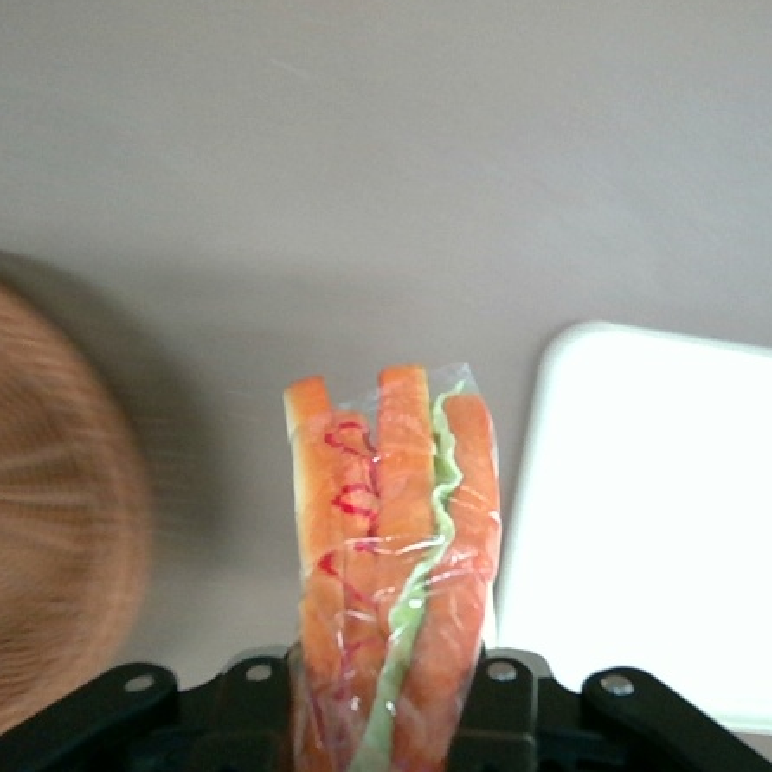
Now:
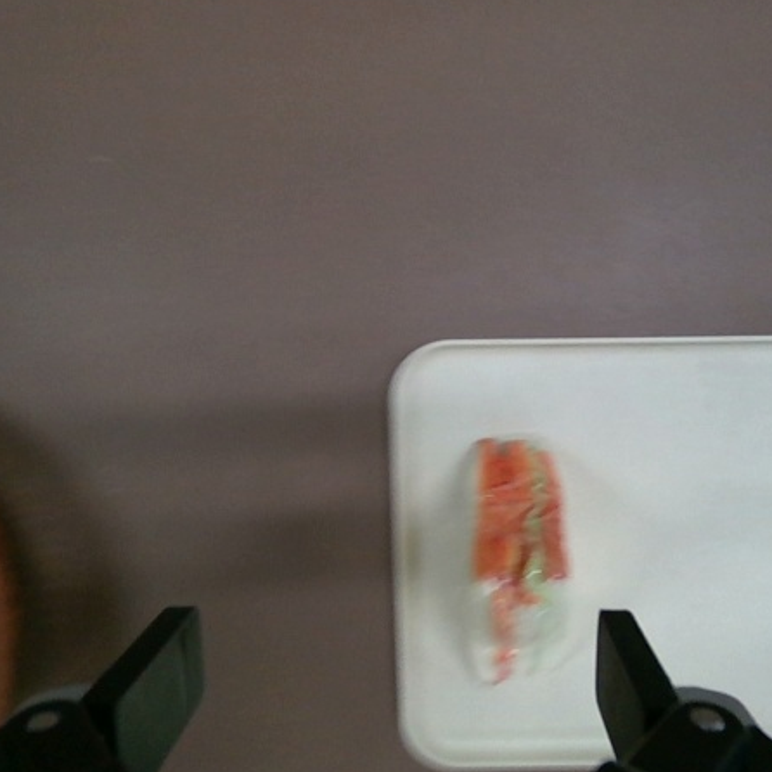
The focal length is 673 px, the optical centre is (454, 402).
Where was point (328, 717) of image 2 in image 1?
hidden
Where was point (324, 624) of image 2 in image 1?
hidden
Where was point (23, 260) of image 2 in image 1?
[196, 165]
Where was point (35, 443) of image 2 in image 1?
[176, 360]
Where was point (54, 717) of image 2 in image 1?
on the gripper
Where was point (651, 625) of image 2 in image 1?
[725, 614]
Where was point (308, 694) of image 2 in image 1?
hidden
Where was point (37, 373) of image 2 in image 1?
[190, 287]
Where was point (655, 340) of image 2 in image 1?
out of view
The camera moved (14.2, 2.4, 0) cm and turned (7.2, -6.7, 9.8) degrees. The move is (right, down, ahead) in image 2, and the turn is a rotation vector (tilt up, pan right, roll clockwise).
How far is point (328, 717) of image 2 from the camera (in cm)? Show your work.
Same point in image 1: hidden, so can't triangulate
Estimated depth ~ 42.4 cm
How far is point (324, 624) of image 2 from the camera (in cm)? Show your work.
Same point in image 1: hidden, so can't triangulate
Estimated depth ~ 41.7 cm
